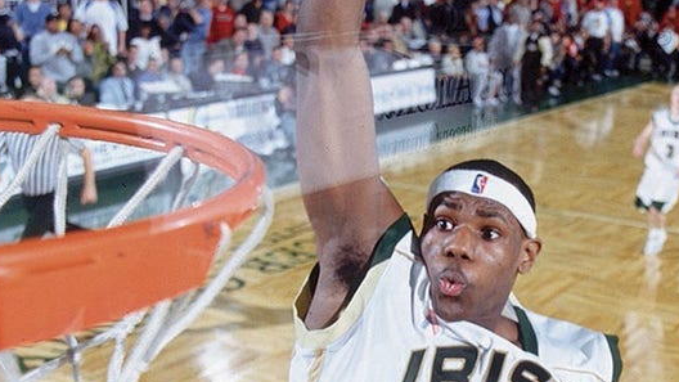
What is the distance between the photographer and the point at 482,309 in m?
1.86

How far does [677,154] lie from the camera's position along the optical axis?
708cm

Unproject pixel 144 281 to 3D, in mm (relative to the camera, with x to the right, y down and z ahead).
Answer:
(-266, 123, 1488)

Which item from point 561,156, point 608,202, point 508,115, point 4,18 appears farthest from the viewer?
point 508,115

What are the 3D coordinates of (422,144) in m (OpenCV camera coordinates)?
(0.87, -0.48, 10.70)

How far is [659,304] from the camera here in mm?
6039

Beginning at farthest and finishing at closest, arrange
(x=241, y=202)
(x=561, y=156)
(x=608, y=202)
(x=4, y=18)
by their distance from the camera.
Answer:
(x=561, y=156), (x=608, y=202), (x=4, y=18), (x=241, y=202)

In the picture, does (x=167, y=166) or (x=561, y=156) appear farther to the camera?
(x=561, y=156)

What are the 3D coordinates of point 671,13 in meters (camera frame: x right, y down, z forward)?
(5.49, -2.93, 16.32)

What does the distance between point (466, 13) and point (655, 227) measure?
5652 millimetres

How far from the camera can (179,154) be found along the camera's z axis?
2.23 meters

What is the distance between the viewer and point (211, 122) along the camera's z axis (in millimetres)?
7900

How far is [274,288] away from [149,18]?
9.25ft

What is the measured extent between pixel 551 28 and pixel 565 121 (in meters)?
2.53

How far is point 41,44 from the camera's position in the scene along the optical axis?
7184mm

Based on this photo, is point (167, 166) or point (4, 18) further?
point (4, 18)

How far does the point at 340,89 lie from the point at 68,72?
19.0 ft

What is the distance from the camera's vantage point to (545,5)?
45.9 feet

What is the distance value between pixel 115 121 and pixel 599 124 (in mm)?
10408

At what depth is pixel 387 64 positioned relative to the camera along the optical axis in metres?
10.2

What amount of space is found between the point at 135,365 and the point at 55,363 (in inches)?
5.3

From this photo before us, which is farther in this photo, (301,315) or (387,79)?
(387,79)

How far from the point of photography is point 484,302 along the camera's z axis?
6.09ft
